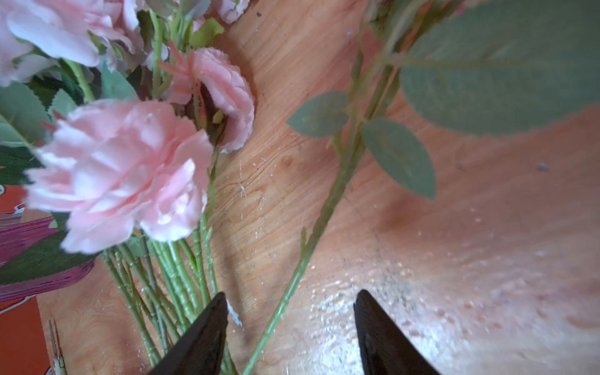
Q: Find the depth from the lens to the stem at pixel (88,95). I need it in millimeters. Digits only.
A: 131
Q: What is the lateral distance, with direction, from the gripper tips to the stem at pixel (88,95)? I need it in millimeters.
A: 125 left
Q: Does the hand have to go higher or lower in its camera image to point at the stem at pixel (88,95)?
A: up
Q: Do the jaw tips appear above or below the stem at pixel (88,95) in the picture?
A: below
